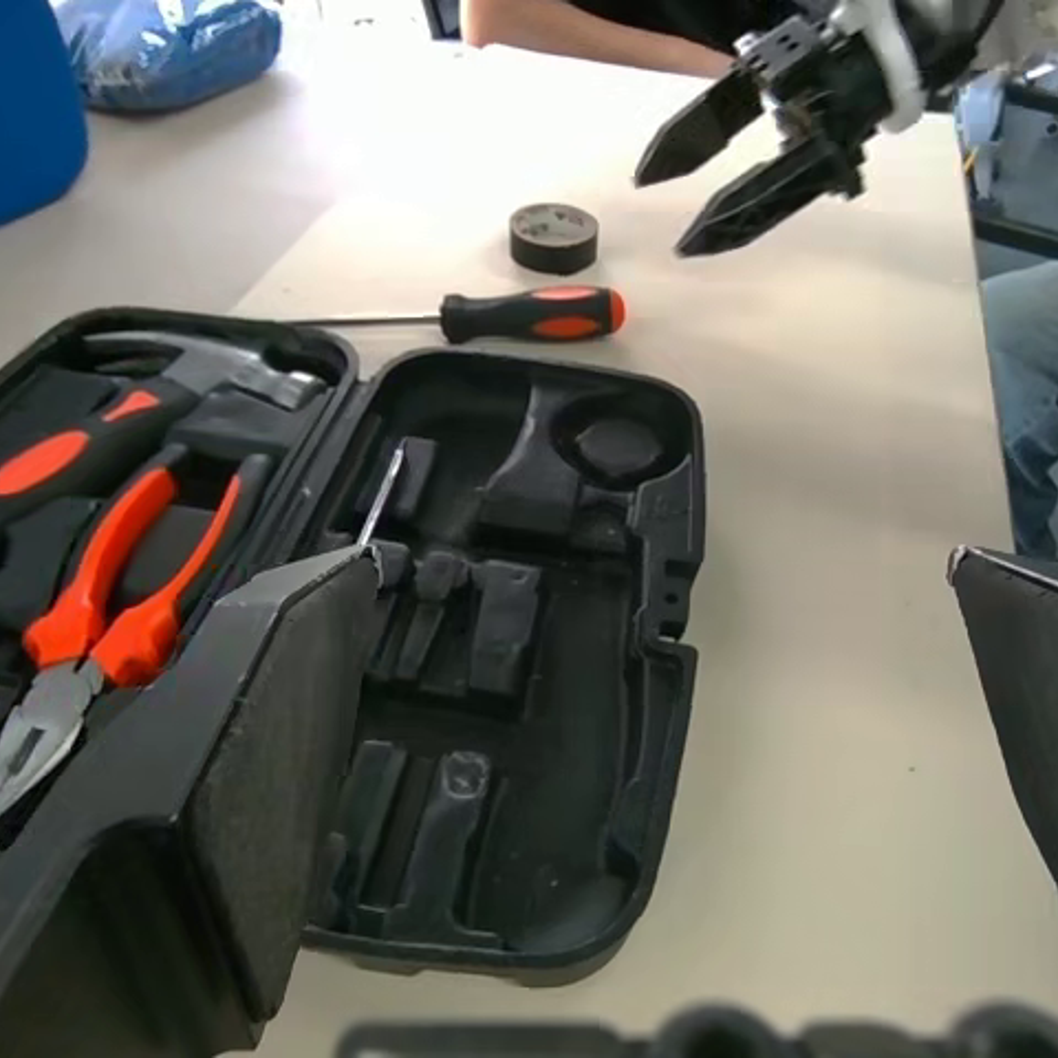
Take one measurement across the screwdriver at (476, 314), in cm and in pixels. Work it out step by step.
Physical span ~ 15.5 cm
Opposite edges: (318, 318), (624, 312)
Span in pixels = sqrt((624 - 318)**2 + (318 - 312)**2) = 306 px
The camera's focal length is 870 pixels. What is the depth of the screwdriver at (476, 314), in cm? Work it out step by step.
Distance = focal length * physical span / span in pixels = 870 * 15.5 / 306 = 44.1 cm
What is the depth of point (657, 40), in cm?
71.3
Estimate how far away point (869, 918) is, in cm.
24.4
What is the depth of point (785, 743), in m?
0.281
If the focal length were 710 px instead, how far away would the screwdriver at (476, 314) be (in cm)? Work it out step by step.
Distance = focal length * physical span / span in pixels = 710 * 15.5 / 306 = 36.0 cm
